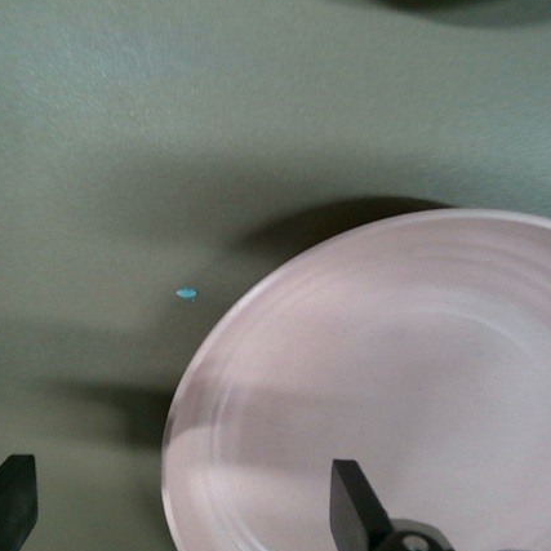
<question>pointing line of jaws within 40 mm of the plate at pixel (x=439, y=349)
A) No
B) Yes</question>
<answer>A</answer>
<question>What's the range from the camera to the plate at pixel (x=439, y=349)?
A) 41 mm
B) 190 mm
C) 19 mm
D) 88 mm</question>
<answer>B</answer>
